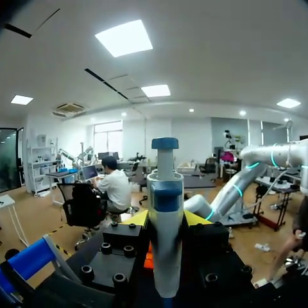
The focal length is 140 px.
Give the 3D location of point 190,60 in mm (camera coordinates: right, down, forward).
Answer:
(537, -1482, 1703)

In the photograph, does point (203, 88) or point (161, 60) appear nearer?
point (161, 60)

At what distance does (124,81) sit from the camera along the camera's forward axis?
8.129ft

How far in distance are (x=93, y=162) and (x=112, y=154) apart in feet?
8.205

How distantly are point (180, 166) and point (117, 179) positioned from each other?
2.349 meters

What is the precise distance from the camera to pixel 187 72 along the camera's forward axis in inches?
82.79

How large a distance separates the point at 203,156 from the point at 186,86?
3.060 metres

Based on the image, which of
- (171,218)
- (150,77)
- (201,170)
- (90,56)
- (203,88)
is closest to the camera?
(171,218)

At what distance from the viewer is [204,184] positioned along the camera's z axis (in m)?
1.768

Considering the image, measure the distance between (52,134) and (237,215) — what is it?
588.4 cm

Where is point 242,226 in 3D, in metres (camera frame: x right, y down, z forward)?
(1.435, 1.185, 1.664)

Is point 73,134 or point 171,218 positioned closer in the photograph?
point 171,218

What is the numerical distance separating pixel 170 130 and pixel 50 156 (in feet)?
15.273

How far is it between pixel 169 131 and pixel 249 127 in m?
3.438

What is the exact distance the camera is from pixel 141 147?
17.825 feet

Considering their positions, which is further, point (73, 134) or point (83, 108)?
point (73, 134)

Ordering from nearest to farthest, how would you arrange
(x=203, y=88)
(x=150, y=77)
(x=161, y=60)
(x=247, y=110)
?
1. (x=161, y=60)
2. (x=150, y=77)
3. (x=203, y=88)
4. (x=247, y=110)

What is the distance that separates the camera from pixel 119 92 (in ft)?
9.841

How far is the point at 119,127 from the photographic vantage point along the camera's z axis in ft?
18.411

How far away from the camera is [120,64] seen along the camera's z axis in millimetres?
1831

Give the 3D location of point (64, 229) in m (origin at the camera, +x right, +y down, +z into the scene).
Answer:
(-1.532, 1.226, 1.670)

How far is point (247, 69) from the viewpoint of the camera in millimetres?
1572

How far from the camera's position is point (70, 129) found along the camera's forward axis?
4.919m
